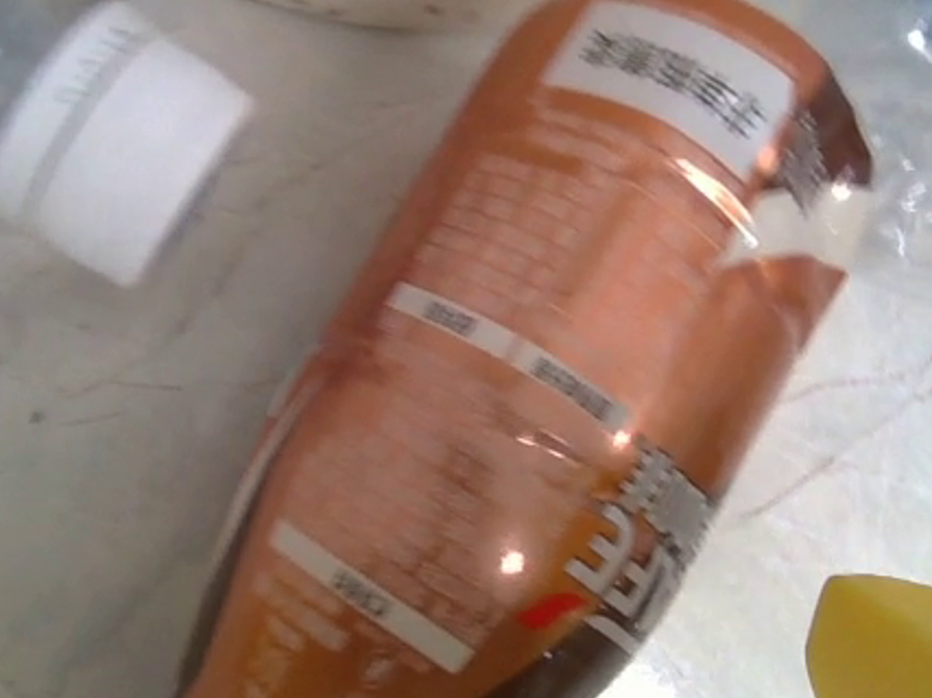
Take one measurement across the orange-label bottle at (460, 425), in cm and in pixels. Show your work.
Physical size: about 5.1 cm
Edge pixels: (321, 351), (693, 550)
Size in pixels = sqrt((693 - 321)^2 + (550 - 351)^2) = 422 px
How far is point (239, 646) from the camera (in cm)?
9.8
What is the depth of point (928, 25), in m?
0.19
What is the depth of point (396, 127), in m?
0.15
